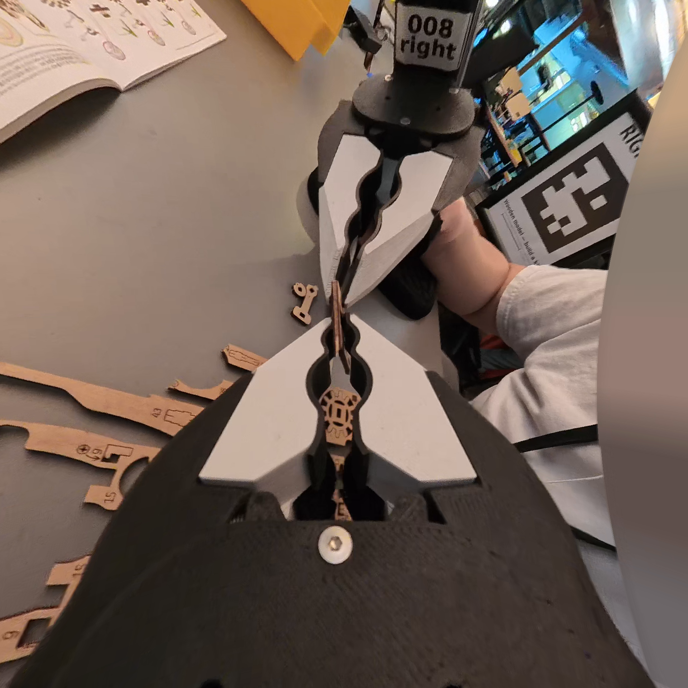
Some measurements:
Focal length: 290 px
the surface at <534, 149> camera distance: 440.5 centimeters
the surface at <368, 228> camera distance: 21.9 centimeters
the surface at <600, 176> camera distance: 55.3 centimeters
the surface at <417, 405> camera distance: 8.3 centimeters
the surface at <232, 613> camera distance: 4.3 centimeters
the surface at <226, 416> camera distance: 8.0 centimeters
